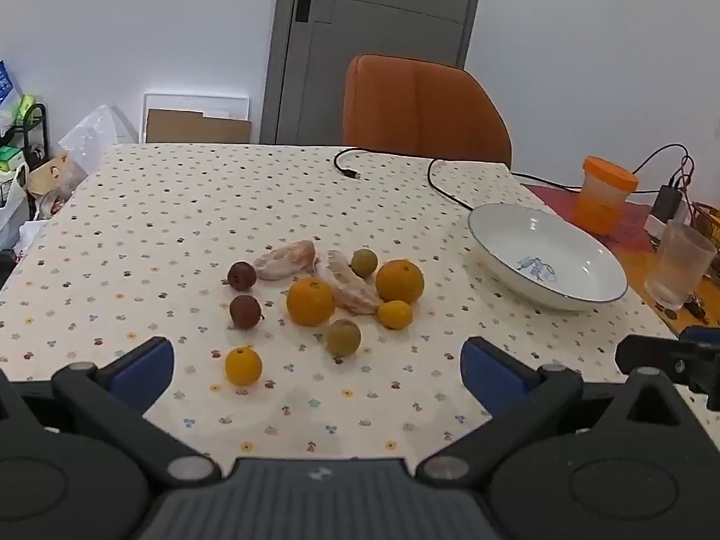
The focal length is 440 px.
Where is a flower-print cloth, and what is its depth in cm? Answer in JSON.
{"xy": [136, 256], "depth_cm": 38.4}
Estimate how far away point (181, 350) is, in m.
0.30
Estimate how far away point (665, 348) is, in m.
0.14
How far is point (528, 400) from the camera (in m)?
0.08
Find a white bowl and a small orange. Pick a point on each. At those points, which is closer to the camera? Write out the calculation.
White bowl: pixel (534, 251), depth ≈ 49.9 cm
Small orange: pixel (309, 301), depth ≈ 33.0 cm
Compare the depths: 33.0 < 49.9
Answer: small orange
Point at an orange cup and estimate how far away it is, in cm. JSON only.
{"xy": [605, 188], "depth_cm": 57.7}
